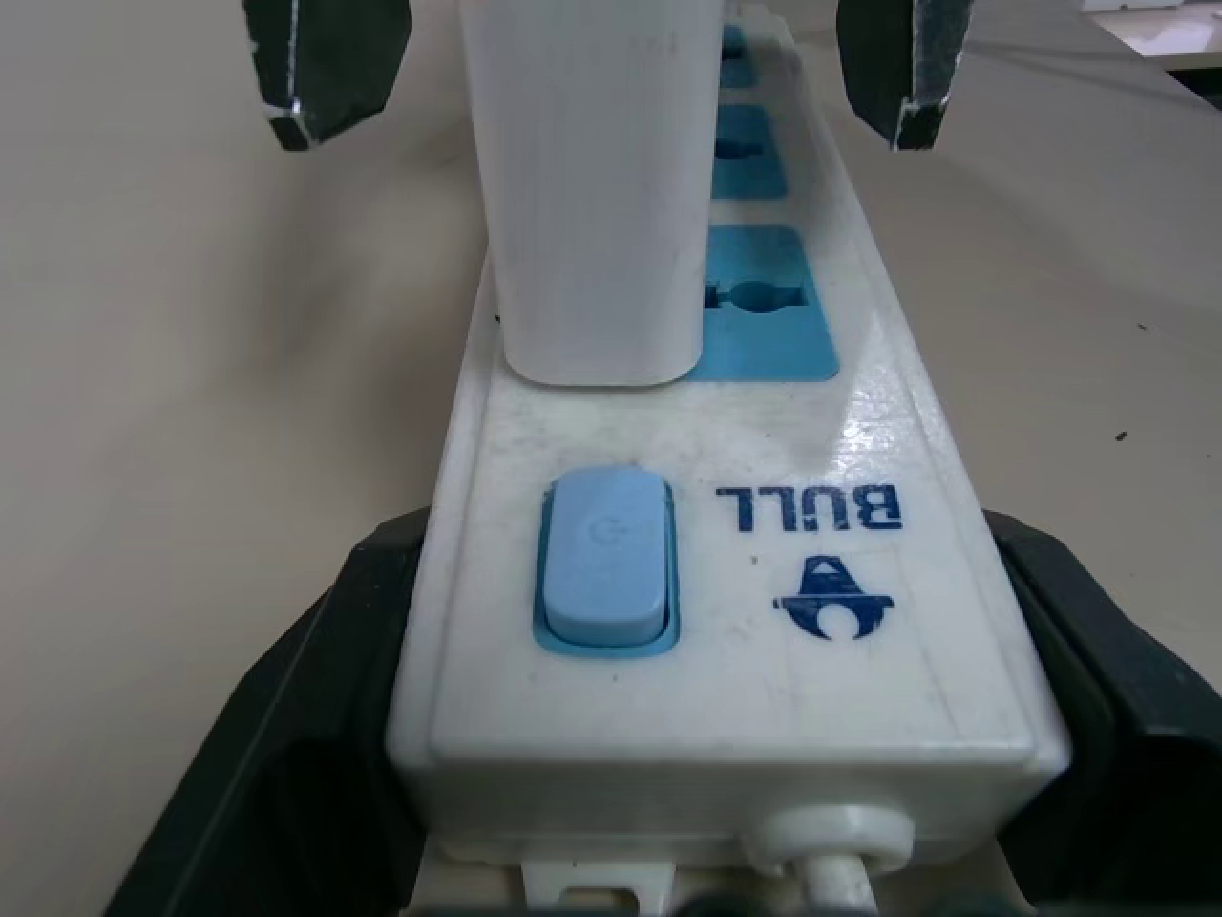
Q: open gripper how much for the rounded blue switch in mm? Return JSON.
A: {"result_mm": 11}
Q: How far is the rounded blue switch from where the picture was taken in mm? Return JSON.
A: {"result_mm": 67}
